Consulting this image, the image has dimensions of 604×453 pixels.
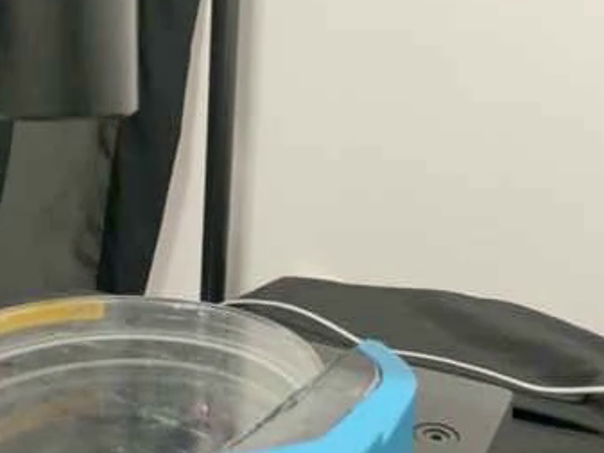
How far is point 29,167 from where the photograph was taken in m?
0.988

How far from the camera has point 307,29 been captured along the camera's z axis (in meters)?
0.860

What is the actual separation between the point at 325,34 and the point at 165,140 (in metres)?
0.247

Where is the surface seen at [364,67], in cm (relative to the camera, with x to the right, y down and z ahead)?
(6.5, -16.4, 84.4)

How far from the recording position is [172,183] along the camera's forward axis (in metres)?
1.020

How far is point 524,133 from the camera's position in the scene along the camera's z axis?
79.0 cm

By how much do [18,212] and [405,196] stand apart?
46.8 cm

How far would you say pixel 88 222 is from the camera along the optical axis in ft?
3.448

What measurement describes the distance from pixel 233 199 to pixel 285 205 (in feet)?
0.222

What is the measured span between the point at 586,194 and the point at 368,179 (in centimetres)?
23.1

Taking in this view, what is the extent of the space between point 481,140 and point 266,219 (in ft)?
0.902

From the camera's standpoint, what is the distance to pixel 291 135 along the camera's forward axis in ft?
2.974

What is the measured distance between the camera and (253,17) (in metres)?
0.882

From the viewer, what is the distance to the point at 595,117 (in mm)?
755

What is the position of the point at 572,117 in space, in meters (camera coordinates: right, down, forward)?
(0.257, -0.104, 0.764)

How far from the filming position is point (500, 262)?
84.3 cm

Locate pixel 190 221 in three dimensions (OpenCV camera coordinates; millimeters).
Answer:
(-139, -6, 1026)

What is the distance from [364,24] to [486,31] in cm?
12.6
